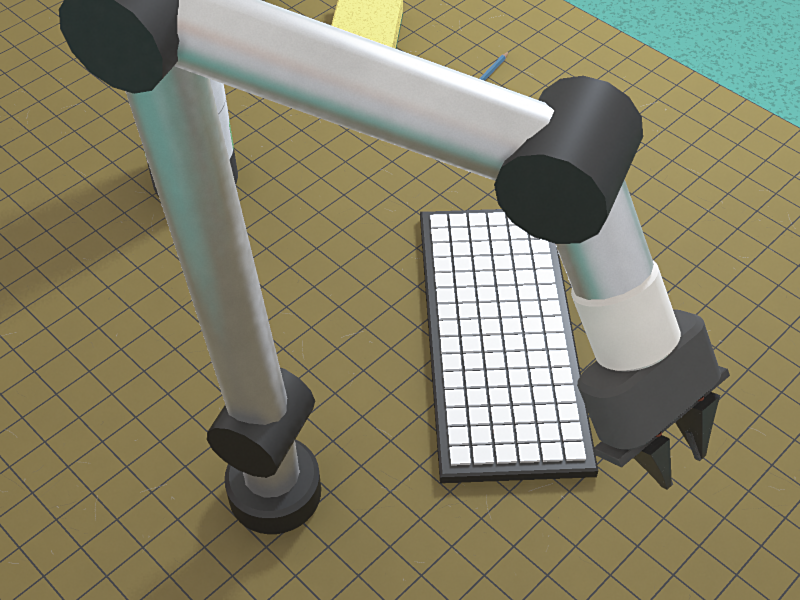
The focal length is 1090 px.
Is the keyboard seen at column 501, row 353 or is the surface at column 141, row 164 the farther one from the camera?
The surface at column 141, row 164
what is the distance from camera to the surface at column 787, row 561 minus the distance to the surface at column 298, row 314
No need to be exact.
-6 inches
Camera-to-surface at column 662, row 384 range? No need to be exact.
23 inches
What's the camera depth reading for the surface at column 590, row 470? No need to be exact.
35 inches
